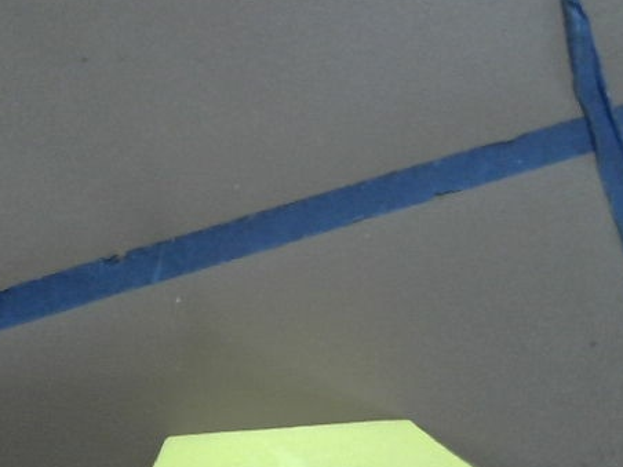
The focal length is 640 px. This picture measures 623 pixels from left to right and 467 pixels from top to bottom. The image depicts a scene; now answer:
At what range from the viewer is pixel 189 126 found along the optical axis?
16.6 centimetres

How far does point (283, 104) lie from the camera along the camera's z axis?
17.0 cm

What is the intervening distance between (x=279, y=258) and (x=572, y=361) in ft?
0.27

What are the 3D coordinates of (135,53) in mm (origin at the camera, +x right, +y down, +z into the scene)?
(-46, -47, 166)

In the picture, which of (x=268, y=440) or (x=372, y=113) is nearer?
(x=268, y=440)

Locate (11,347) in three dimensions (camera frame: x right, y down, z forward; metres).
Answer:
(-0.075, 0.029, 0.155)

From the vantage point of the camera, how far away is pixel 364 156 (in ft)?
0.56

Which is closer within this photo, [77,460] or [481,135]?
[77,460]

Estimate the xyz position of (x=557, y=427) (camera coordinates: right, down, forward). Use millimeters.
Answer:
(65, 51, 172)

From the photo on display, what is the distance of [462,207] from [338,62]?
0.05 m

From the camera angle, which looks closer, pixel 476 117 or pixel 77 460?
pixel 77 460

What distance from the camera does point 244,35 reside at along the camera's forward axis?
0.559ft

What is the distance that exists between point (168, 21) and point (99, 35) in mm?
18

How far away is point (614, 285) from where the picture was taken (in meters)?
0.18

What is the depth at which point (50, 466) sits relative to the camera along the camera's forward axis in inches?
6.07

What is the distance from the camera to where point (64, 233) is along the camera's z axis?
0.16 meters

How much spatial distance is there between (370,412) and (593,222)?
7.9cm

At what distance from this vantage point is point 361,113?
172 mm

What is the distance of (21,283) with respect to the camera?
0.515 ft

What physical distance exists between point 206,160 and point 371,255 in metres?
0.05
